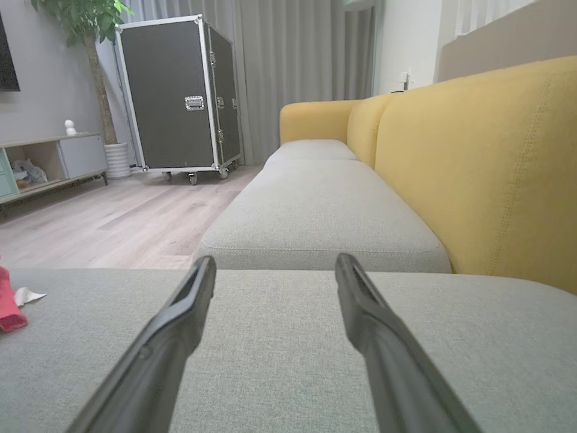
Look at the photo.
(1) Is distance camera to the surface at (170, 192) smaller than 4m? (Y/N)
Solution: Y
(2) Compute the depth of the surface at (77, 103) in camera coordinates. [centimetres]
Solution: 281cm
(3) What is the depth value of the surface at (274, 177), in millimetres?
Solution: 1149mm
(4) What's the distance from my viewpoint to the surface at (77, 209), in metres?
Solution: 2.09m
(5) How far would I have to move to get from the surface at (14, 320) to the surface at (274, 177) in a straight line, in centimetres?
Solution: 92cm
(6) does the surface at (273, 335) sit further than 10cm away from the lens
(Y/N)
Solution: Y
